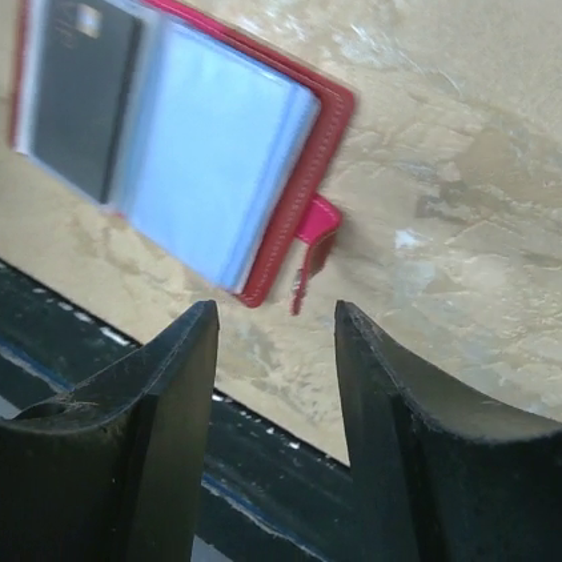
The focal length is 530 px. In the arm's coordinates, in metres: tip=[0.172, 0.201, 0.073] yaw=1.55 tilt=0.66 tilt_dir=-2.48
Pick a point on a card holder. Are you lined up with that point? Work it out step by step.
Card holder: pixel (216, 175)
Spot straight below the gripper: (353, 237)
Error right in the image ≈ -0.055 m
Error up in the image ≈ 0.022 m
Image right, in the arm's axes = (cos(yaw), sin(yaw)) = (cos(1.55), sin(1.55)) = (0.021, 1.000)
Image up, in the arm's axes = (-sin(yaw), cos(yaw)) = (-1.000, 0.021)
Move = error right * image right + error up * image up = -0.055 * (0.021, 1.000) + 0.022 * (-1.000, 0.021) = (-0.023, -0.055) m
New position = tip + move = (0.172, 0.201) + (-0.023, -0.055) = (0.149, 0.146) m
Distance to move = sqrt((-0.023)^2 + (-0.055)^2) = 0.060 m
Lined up (within 0.02 m)? 0.060 >= 0.02, so no
